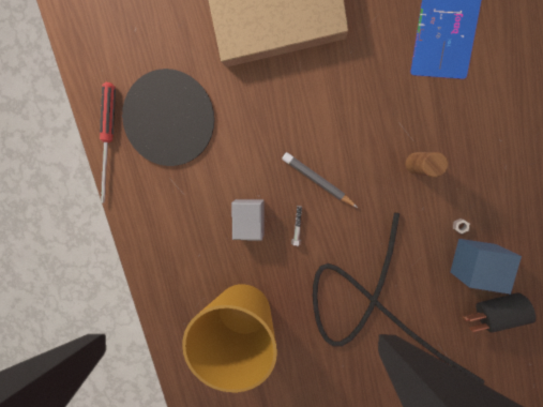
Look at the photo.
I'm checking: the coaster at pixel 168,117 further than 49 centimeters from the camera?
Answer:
no
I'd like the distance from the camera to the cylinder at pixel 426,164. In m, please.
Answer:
0.28 meters
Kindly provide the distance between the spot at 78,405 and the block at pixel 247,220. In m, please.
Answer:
1.83 meters
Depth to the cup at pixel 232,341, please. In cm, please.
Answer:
36 centimeters
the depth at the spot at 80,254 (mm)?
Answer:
1406 millimeters
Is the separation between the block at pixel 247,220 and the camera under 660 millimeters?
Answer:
yes
